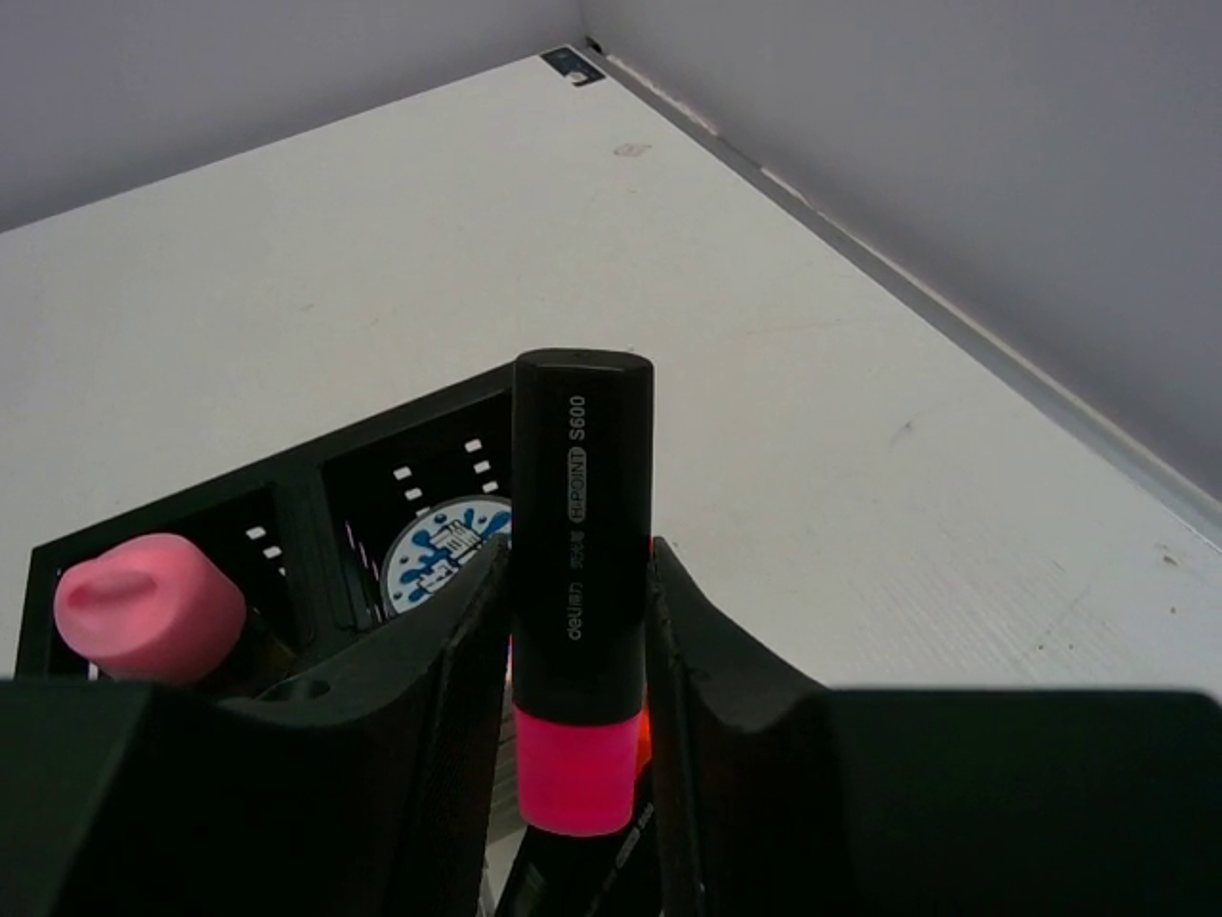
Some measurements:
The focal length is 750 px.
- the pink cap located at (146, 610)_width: 4.6 centimeters
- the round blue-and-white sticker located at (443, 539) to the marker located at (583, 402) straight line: 16.9 centimeters
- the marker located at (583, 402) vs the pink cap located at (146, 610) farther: the pink cap
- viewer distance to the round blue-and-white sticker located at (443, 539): 28.1 centimeters
